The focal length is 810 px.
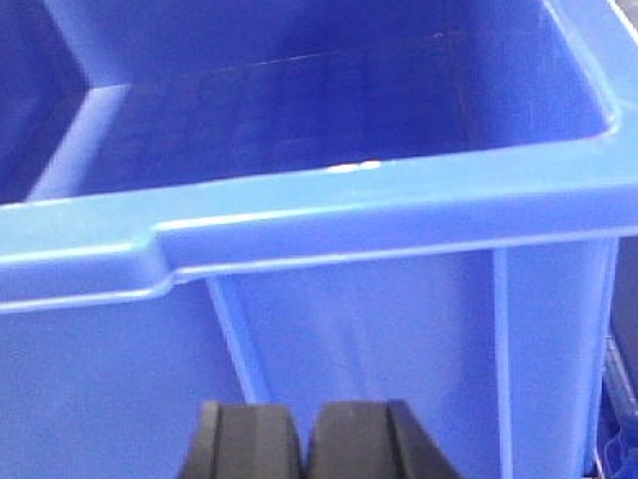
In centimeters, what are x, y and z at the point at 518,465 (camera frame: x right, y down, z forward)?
(5.8, 6.6, 24.0)

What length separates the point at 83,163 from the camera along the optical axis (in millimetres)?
557

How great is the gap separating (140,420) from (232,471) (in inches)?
5.77

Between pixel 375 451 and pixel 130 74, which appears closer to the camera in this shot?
pixel 375 451

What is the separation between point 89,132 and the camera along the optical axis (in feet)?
1.942

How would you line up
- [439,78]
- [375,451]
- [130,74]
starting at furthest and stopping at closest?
[130,74]
[439,78]
[375,451]

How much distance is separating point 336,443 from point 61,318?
0.123 m

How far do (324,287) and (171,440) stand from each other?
0.076 metres

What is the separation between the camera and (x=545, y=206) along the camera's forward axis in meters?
0.169

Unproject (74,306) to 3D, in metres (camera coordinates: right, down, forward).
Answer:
(-0.061, 0.017, 0.200)

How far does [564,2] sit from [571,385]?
0.351ft

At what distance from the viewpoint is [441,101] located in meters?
0.532

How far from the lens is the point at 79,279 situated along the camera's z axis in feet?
0.597

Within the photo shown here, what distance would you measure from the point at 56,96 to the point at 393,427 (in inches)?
22.71

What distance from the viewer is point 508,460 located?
0.235m

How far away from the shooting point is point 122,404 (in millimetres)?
228

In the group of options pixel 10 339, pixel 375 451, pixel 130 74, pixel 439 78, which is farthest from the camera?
pixel 130 74

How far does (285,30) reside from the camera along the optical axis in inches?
24.06

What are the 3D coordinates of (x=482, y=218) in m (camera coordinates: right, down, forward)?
(0.034, -0.005, 0.172)

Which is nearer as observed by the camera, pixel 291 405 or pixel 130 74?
pixel 291 405

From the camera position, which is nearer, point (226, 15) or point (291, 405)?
point (291, 405)

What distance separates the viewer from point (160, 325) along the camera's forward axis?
8.08 inches

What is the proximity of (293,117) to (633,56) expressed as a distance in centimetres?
36.7
